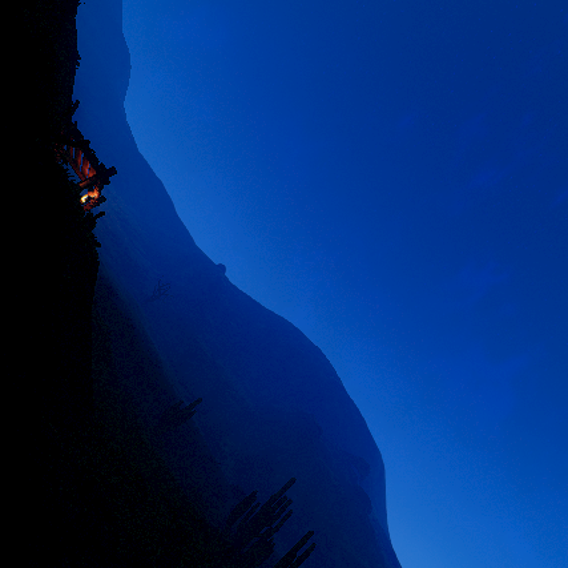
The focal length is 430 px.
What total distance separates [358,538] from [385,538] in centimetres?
2005

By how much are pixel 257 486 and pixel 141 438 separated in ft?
126

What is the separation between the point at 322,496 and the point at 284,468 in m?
7.17

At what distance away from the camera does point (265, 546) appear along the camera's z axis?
23795 mm

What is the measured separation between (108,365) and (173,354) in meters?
44.6

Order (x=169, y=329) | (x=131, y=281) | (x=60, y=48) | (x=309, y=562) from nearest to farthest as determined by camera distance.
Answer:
(x=60, y=48) → (x=309, y=562) → (x=169, y=329) → (x=131, y=281)

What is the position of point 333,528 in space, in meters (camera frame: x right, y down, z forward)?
(6.80, 33.87, 57.47)

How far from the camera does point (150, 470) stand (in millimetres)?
17969

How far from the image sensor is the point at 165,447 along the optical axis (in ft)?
110

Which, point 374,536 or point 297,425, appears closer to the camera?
point 374,536

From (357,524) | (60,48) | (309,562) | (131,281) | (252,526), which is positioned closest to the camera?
(60,48)

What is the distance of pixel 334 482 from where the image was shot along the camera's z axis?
6736 centimetres

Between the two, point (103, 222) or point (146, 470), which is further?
point (103, 222)

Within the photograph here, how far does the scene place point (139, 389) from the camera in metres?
35.7

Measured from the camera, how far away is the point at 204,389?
6460 centimetres

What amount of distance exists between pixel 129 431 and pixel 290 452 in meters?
49.6

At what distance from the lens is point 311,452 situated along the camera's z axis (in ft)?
227

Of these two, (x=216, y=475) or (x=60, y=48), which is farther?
(x=216, y=475)

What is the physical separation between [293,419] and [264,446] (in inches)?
535

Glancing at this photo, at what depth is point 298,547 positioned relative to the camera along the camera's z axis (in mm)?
18412

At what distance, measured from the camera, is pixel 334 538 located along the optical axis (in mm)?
55437

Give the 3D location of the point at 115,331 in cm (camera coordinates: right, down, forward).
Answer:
(-1339, 388, 3431)

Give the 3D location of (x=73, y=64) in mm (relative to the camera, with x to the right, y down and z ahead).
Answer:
(-8976, -9356, 18941)
